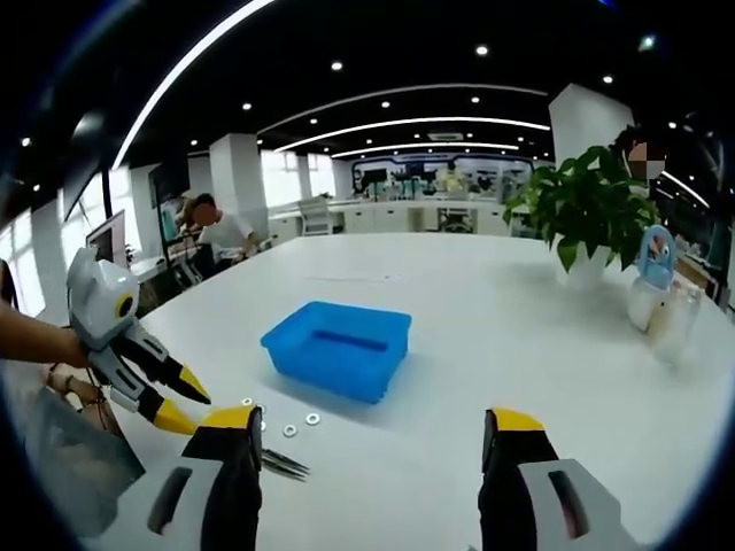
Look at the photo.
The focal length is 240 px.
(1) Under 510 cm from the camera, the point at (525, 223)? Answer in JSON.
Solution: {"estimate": true}
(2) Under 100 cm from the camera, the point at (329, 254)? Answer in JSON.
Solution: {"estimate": true}
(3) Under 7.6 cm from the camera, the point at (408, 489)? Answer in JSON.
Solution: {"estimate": false}
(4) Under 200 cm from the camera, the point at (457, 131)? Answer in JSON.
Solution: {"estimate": false}
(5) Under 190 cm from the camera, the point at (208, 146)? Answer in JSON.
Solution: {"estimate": false}
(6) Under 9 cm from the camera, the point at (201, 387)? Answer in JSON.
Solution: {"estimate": false}
